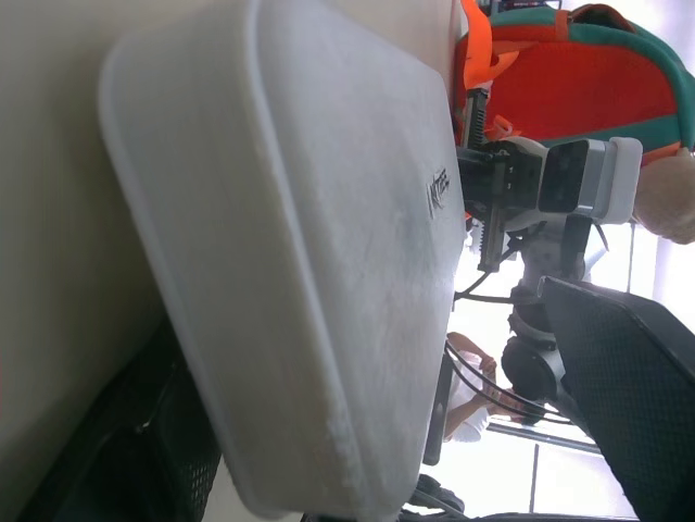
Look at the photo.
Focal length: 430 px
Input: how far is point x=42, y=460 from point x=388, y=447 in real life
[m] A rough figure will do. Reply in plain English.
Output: Taking depth into account, point x=388, y=447 and point x=42, y=460 are 0.05 meters apart.
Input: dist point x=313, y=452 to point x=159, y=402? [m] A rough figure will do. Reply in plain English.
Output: The 3D distance between point x=313, y=452 and point x=159, y=402 comes to 0.02 meters.
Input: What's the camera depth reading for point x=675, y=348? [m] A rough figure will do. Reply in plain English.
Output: In this image, the depth of point x=675, y=348 is roughly 0.06 meters.
